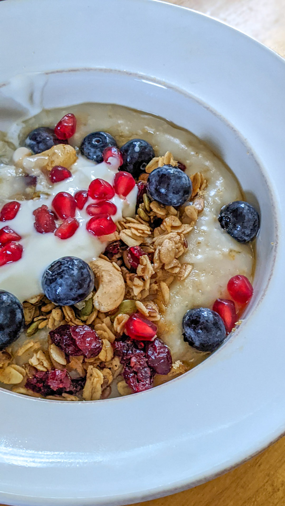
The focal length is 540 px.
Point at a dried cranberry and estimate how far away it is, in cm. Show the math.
Position in the image: (158, 356)
Endpoints: (153, 341), (165, 374)
Apparent span = sqrt((165 - 153)^2 + (374 - 341)^2) = 35 px
Physical span: about 1.1 cm
Depth = focal length * physical span / apparent span = 540 * 1.1 / 35 = 17.0 cm
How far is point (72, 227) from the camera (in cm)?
18.6
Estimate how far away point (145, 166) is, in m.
0.204
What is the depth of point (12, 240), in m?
0.186
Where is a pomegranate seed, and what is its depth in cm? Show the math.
Position in the image: (225, 313)
Endpoints: (220, 298), (232, 328)
Apparent span = sqrt((232 - 220)^2 + (328 - 298)^2) = 32 px
Physical span: about 1.1 cm
Depth = focal length * physical span / apparent span = 540 * 1.1 / 32 = 18.6 cm
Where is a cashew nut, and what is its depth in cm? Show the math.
Position in the image: (107, 286)
Endpoints: (102, 258), (111, 310)
Apparent span = sqrt((111 - 102)^2 + (310 - 258)^2) = 53 px
Physical span: about 1.7 cm
Depth = focal length * physical span / apparent span = 540 * 1.7 / 53 = 17.3 cm
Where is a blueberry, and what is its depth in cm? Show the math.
Position in the image: (68, 280)
Endpoints: (43, 291), (91, 271)
Apparent span = sqrt((91 - 43)^2 + (291 - 271)^2) = 52 px
Physical span: about 1.6 cm
Depth = focal length * physical span / apparent span = 540 * 1.6 / 52 = 16.6 cm
